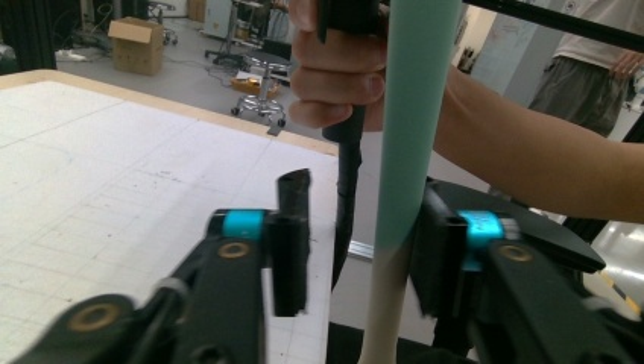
Does the spot at column 571, row 155 lie farther from the camera than the spot at column 234, row 59? No
depth of the spot at column 46, row 144
No need to be exact. 38 cm
What's the depth to the spot at column 518, row 46? No need to be exact. 345 cm
Tell me if the spot at column 202, row 69 is nearer to the camera than 600 cm. Yes
which one closer to camera, the spot at column 378, row 56 or the spot at column 108, row 156? The spot at column 378, row 56
